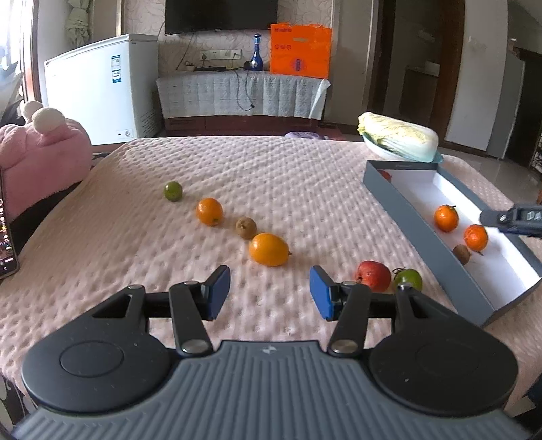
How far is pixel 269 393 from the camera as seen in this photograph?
42mm

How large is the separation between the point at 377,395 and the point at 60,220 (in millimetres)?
409

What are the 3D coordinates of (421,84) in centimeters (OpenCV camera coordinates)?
(192.6, -163.0, 251.1)

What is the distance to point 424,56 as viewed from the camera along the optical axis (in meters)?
2.57

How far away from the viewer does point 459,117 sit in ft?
6.63

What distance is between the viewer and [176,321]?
72 mm

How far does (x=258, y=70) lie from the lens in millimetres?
1730

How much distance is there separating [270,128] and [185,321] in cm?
181.1

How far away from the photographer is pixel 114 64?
47.40 inches

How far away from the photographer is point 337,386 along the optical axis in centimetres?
4.3

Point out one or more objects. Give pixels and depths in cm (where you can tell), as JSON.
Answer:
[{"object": "pink plush", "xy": [41, 152]}, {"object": "green fruit", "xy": [408, 278]}, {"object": "blue plate", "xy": [379, 149], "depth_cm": 47.1}, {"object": "draped cabinet", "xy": [244, 95], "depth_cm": 161.7}, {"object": "phone", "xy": [7, 237]}, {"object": "green lime", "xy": [173, 191], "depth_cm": 32.7}]

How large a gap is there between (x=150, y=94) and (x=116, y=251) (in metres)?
1.84

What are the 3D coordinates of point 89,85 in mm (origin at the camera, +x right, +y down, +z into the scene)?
(-1254, -880, 1247)

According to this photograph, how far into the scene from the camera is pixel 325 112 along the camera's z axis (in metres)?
2.05

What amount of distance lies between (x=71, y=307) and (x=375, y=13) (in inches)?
97.28

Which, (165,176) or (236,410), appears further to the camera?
(165,176)

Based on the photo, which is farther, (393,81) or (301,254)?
(393,81)

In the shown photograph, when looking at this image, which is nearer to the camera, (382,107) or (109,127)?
(109,127)
